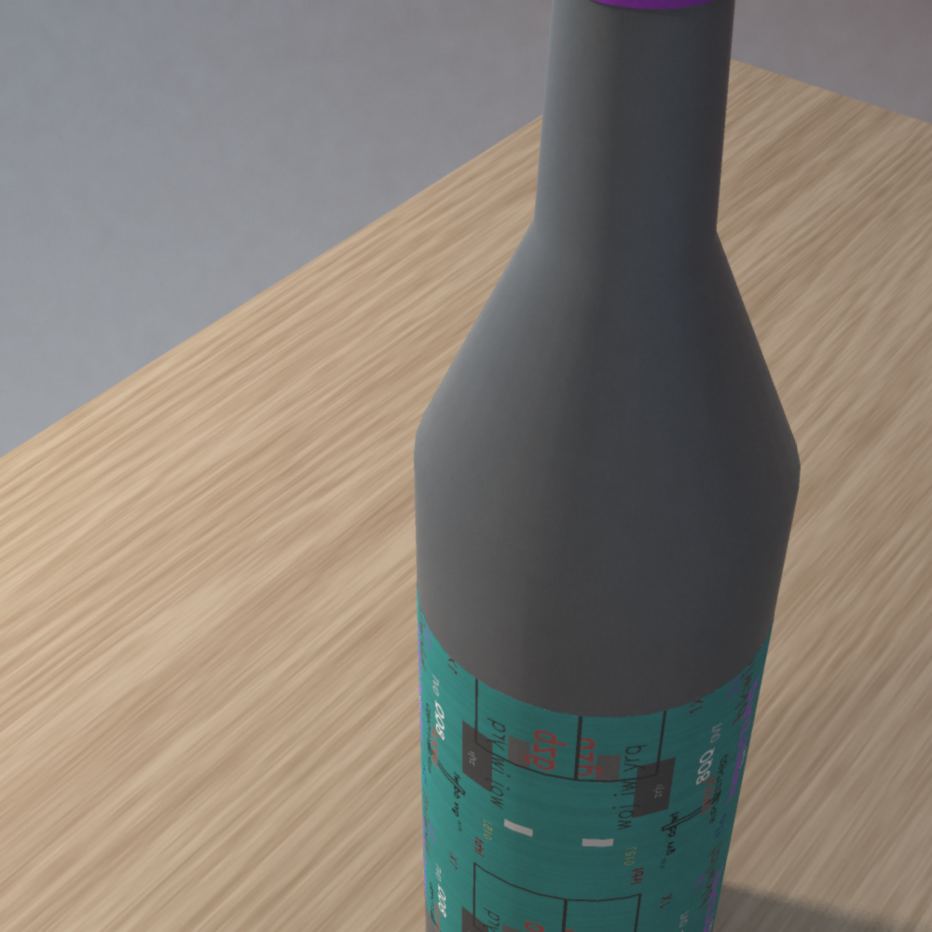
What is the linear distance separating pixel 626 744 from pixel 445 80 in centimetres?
267.2

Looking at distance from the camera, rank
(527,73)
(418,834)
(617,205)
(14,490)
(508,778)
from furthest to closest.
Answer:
(527,73), (14,490), (418,834), (508,778), (617,205)

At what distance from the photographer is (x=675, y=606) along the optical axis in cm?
27.8

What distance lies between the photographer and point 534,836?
32.4cm

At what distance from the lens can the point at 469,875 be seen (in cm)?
34.9

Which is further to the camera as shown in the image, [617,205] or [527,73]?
[527,73]

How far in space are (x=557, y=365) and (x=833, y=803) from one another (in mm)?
252

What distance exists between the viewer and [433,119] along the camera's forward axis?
2741mm

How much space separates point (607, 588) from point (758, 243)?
0.46 metres

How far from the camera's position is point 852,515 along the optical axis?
561mm

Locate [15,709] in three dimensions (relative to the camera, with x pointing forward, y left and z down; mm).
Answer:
(490, 145, 78)

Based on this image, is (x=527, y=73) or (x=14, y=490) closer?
(x=14, y=490)

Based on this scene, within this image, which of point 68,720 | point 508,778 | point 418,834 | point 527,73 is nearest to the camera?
point 508,778

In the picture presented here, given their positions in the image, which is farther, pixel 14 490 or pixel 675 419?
pixel 14 490

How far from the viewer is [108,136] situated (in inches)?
105.91

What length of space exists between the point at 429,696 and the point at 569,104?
0.458 feet

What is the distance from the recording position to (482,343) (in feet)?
0.91

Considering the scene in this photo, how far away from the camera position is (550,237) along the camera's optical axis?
0.26m

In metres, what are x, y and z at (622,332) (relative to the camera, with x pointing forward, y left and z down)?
(0.258, -0.026, -0.023)

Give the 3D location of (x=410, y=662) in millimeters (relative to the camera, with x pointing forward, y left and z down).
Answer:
(506, 18, 65)

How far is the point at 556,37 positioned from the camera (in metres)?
0.24

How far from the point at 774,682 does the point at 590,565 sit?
0.25 meters

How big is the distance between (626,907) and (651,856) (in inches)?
0.71
